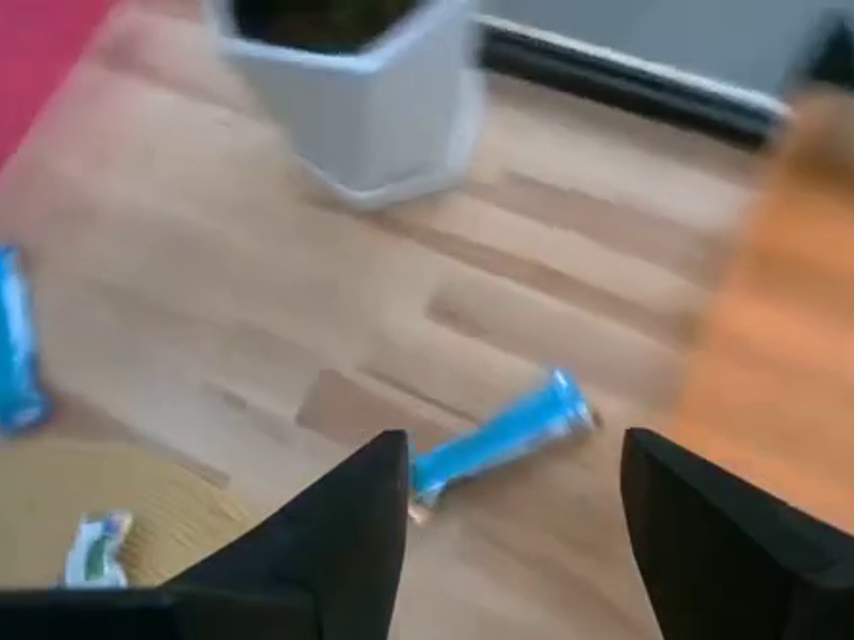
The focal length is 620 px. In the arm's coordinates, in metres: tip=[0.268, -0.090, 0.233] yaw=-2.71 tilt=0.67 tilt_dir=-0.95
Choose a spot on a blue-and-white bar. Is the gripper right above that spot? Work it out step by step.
Blue-and-white bar: at (498, 439)
Where the gripper would land: (541, 509)
Offset right in the image: about -0.021 m
Offset up in the image: about 0.036 m
Image right, in the arm's axes = (cos(yaw), sin(yaw)) = (cos(-2.71), sin(-2.71)) = (-0.908, -0.418)
Image up, in the arm's axes = (-sin(yaw), cos(yaw)) = (0.418, -0.908)
Move = offset right * image right + offset up * image up = -0.021 * (-0.908, -0.418) + 0.036 * (0.418, -0.908) = (0.034, -0.024) m
New position = tip + move = (0.268, -0.090) + (0.034, -0.024) = (0.302, -0.114) m
Length of the move = sqrt(0.034^2 + (-0.024)^2) = 0.042 m
Lined up (within 0.02 m)? 0.042 >= 0.02, so no
